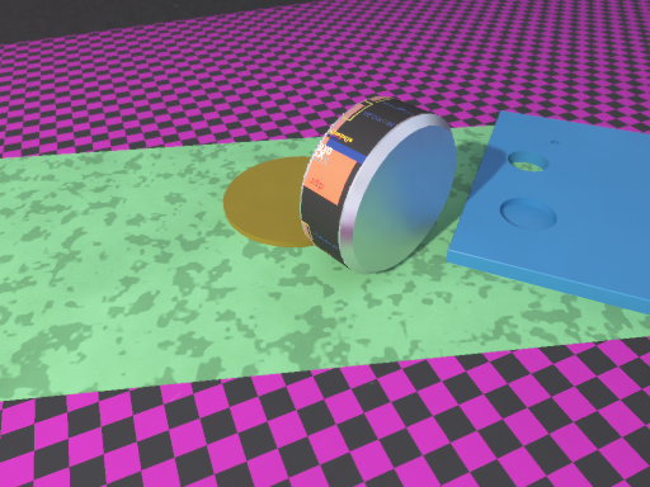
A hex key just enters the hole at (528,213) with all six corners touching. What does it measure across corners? approx. 0.032 metres
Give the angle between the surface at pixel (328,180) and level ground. approx. 60°
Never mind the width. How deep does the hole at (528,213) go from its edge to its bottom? approx. 0.005 metres
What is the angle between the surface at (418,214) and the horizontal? approx. 90°
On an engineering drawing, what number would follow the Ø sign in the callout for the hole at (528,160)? approx. 0.026 metres
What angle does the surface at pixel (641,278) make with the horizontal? approx. 0°
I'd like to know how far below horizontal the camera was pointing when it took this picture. approx. 41°
